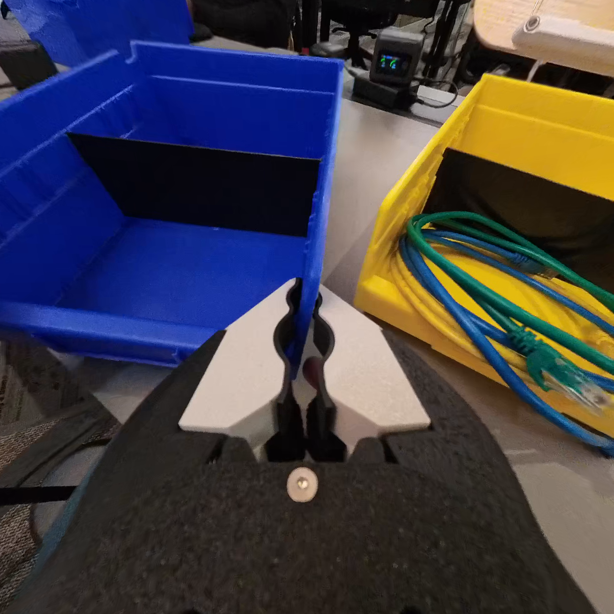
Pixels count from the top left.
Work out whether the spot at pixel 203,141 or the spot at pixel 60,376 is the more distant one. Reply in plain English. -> Of the spot at pixel 203,141 and the spot at pixel 60,376, the camera is farther from the spot at pixel 60,376.
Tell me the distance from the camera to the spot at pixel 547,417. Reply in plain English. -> In camera coordinates, the spot at pixel 547,417 has a depth of 5 inches.
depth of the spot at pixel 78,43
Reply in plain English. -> From the lens, the spot at pixel 78,43 is about 19 inches away.
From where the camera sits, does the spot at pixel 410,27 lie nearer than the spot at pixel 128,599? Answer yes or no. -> no
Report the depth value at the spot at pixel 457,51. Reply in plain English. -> The photo places the spot at pixel 457,51 at a depth of 81 inches.
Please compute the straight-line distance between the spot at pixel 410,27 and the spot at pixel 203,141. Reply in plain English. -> The direct distance between the spot at pixel 410,27 and the spot at pixel 203,141 works out to 166 inches.
